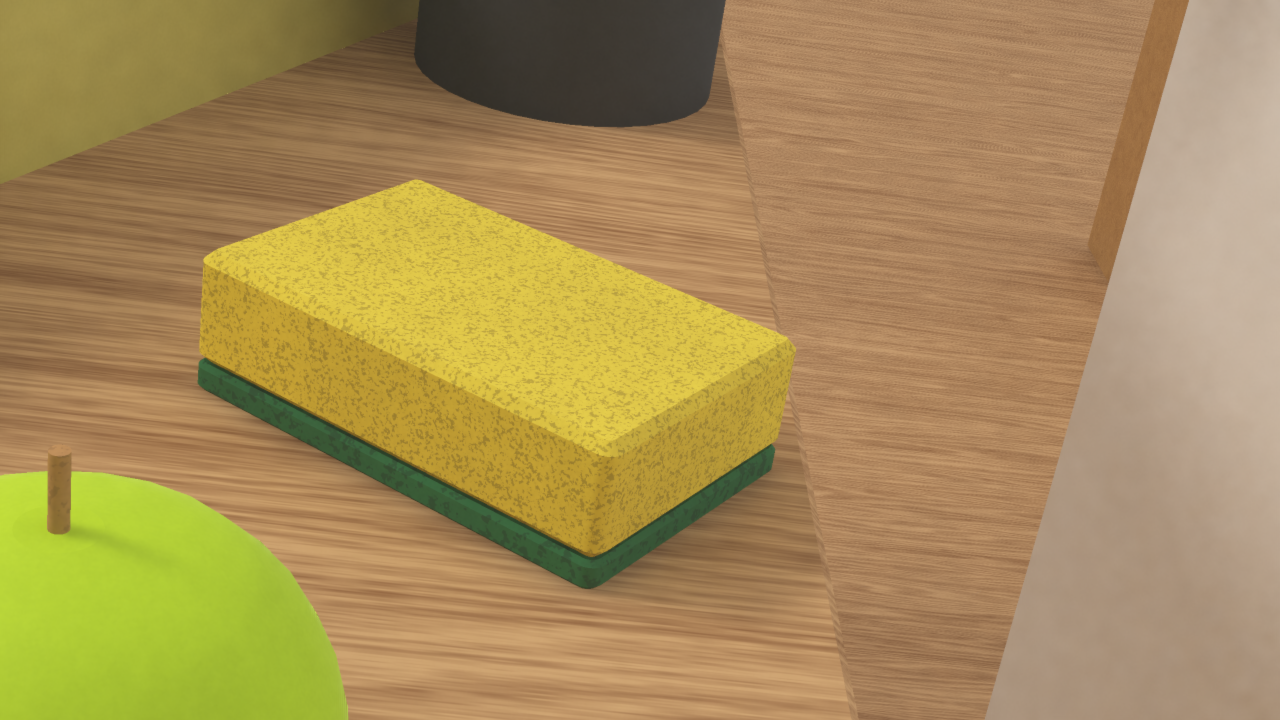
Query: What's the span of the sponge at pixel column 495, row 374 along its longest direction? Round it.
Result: About 11 cm
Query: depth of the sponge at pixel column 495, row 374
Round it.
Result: About 34 cm
